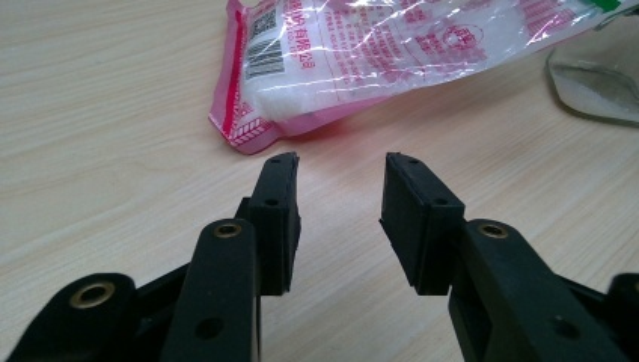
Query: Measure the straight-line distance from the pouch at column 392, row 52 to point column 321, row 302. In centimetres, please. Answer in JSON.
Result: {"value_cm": 13.4}
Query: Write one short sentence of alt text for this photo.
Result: A black two-jawed gripper points toward a pink and clear plastic package on a light wood-grain surface.
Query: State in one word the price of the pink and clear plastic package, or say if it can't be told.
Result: Unknown
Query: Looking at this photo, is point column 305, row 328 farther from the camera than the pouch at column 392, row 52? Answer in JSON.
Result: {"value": false}
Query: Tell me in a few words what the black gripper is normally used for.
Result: Grasping and holding objects
